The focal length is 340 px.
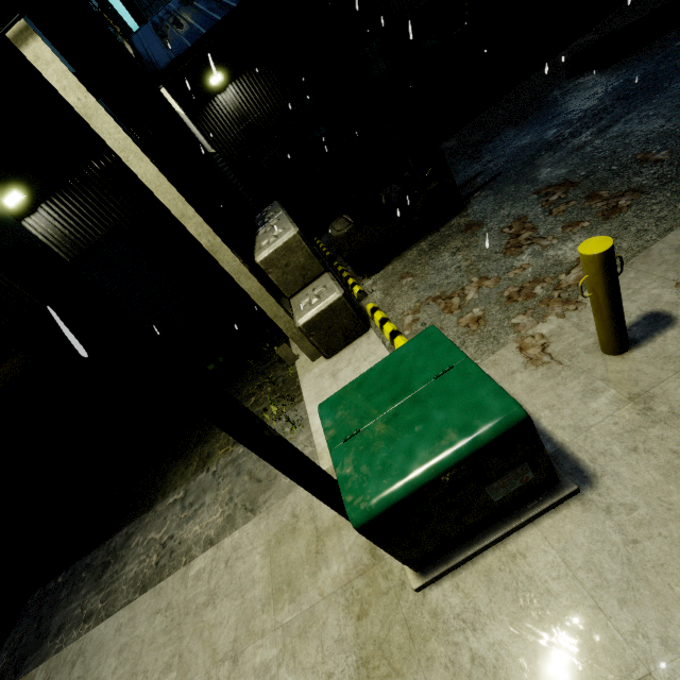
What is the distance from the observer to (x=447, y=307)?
5148 millimetres

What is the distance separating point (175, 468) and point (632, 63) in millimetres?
13094

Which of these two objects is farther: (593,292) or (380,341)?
(380,341)

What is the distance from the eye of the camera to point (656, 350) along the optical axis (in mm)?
2969

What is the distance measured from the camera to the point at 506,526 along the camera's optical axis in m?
2.63

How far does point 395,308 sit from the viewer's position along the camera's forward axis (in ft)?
19.4

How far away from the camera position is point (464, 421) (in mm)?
2297

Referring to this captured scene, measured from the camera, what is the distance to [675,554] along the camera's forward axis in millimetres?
2111

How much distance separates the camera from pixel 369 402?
2.92m

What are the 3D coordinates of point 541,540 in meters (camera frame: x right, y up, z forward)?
(1.49, -1.49, 2.52)

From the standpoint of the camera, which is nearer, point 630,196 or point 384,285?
point 630,196

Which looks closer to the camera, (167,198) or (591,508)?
(591,508)

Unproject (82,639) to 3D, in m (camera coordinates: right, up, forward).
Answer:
(-3.42, -3.97, 4.51)

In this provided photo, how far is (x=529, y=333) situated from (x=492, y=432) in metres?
2.13

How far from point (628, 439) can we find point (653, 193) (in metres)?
3.66

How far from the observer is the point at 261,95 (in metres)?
13.9

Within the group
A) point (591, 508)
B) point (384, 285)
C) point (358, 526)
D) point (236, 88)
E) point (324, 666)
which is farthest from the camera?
point (236, 88)

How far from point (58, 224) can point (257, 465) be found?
9.03 meters

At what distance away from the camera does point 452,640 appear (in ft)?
7.95

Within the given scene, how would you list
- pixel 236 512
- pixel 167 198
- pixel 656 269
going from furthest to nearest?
pixel 236 512 > pixel 167 198 > pixel 656 269

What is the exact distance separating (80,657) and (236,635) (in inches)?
107

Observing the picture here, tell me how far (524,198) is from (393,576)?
6.16 meters

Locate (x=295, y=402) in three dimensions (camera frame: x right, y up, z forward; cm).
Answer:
(-86, -121, 660)
